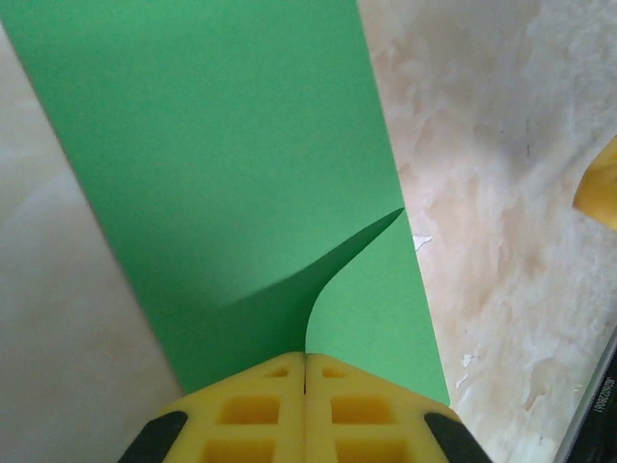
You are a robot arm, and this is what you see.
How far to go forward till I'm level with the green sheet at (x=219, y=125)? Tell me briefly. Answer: 2.9 cm.
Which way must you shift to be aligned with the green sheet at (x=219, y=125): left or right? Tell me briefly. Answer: Left, as far as I can tell.
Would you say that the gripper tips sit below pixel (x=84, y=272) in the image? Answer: Yes.
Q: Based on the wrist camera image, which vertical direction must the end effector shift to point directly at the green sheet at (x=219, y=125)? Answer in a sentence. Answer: Head up to aim at the green sheet at (x=219, y=125).
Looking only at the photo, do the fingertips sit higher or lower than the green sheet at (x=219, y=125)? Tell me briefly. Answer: The fingertips are lower in the photo.
